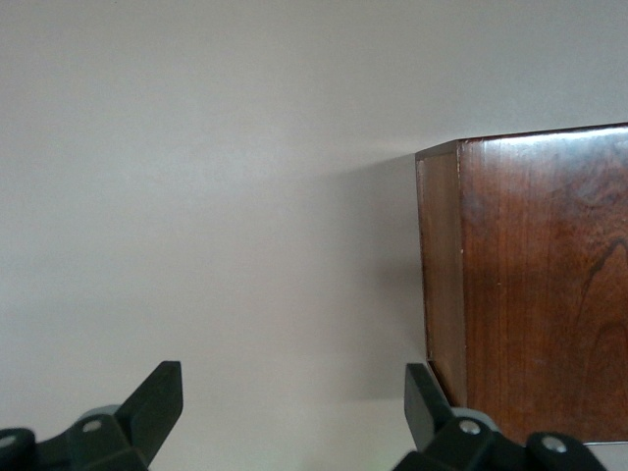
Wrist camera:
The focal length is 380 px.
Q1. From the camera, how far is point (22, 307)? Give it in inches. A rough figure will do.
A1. 26 inches.

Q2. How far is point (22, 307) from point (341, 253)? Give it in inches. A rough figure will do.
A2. 22 inches.

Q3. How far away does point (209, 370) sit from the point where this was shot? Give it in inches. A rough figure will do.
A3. 26 inches.

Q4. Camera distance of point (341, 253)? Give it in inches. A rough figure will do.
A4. 24 inches.

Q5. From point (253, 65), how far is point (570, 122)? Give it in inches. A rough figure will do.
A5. 19 inches.

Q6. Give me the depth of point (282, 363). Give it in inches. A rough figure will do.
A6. 25 inches.

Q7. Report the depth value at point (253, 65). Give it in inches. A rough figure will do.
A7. 23 inches.

